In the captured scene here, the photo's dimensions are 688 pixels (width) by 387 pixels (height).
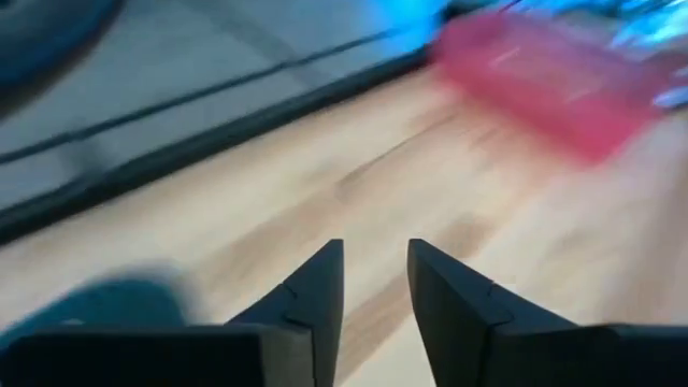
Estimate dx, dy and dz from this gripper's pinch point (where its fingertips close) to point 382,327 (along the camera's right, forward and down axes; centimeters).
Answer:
(1.5, 13.3, 7.2)

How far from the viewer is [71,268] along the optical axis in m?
0.25

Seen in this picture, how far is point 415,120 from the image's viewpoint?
41.6cm

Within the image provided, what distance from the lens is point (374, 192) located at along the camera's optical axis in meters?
0.33

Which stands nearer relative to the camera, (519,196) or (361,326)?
(361,326)

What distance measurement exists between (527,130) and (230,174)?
0.34 meters

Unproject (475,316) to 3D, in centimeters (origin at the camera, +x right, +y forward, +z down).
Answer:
(2.4, 6.3, 2.2)

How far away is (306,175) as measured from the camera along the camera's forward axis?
1.100ft

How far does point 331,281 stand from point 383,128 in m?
0.34

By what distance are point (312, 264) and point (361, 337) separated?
17.1cm

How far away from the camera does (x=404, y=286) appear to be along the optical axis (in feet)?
0.87

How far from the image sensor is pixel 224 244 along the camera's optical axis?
0.27m

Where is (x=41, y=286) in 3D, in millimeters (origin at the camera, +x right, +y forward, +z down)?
(-209, 236, 61)

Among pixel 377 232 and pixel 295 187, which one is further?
pixel 295 187

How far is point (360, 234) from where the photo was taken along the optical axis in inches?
11.59

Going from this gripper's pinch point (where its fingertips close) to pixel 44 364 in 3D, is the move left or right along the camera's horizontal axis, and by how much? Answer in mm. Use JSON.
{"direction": "left", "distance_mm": 42}

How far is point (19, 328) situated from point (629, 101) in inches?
25.26

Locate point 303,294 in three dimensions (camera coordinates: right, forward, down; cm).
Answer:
(-0.9, 7.0, 1.9)

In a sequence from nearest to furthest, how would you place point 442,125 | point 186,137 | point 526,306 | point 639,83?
point 526,306 < point 186,137 < point 442,125 < point 639,83

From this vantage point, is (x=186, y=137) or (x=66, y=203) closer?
(x=66, y=203)

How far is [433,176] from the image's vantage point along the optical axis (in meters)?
0.35

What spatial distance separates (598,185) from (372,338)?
306 millimetres

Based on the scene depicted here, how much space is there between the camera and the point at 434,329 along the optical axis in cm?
8.3

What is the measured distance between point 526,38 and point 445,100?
207 mm

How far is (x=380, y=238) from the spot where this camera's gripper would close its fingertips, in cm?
18.7

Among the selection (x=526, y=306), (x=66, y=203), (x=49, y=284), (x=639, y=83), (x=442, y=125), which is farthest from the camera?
(x=639, y=83)

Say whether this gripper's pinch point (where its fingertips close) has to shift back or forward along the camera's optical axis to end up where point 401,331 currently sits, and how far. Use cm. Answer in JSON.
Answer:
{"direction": "forward", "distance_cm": 13.2}
